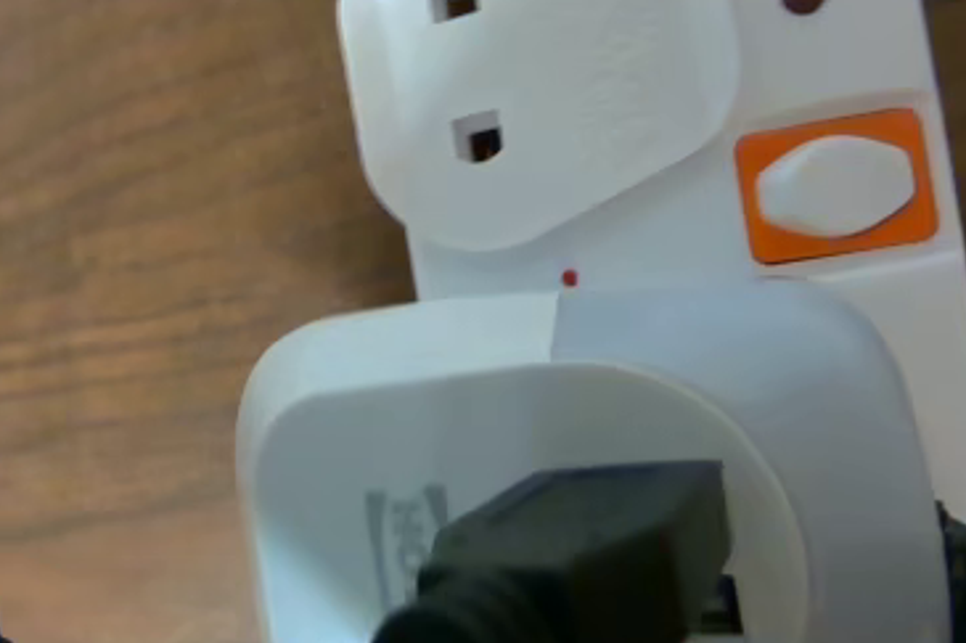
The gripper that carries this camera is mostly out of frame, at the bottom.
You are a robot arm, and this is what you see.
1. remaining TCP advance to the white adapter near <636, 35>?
1.3 inches
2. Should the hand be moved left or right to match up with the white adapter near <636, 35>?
Right
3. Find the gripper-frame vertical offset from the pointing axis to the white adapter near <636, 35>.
Up 2.3 inches
